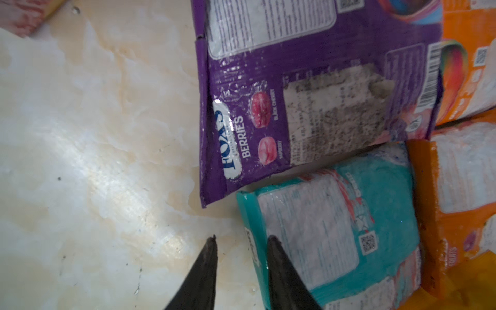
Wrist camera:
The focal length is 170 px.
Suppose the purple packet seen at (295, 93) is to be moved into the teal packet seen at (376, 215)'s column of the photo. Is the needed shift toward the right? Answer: yes
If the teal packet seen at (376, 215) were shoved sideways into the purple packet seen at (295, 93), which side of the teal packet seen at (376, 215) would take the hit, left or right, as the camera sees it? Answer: left
